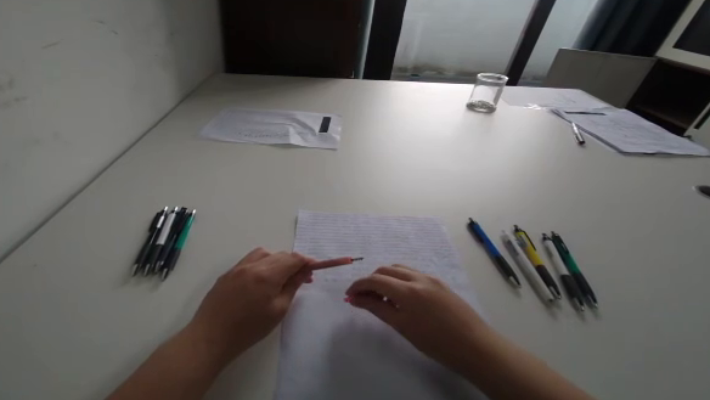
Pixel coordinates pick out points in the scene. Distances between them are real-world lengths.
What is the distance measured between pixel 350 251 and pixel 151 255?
0.24 m

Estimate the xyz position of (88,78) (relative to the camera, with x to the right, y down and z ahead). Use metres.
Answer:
(-0.413, -0.246, 0.519)

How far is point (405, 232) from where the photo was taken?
0.55 meters

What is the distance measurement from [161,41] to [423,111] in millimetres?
660

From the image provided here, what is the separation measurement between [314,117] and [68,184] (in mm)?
509

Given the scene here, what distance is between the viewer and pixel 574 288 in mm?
493

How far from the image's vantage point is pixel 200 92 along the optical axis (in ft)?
3.11

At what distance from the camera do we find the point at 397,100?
983mm

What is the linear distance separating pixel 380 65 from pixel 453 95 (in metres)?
1.17

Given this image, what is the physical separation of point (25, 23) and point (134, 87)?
9.97 inches

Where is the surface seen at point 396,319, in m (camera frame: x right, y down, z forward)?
(0.036, 0.141, 0.387)

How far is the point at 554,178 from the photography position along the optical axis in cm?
71.9

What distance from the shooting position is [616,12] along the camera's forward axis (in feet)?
5.76

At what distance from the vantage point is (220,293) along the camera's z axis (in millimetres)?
367

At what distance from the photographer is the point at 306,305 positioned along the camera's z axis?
0.43 meters

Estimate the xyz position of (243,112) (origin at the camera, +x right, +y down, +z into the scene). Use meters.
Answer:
(-0.267, -0.276, 0.851)

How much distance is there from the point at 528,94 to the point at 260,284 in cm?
109.0

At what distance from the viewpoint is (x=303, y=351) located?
0.39 metres
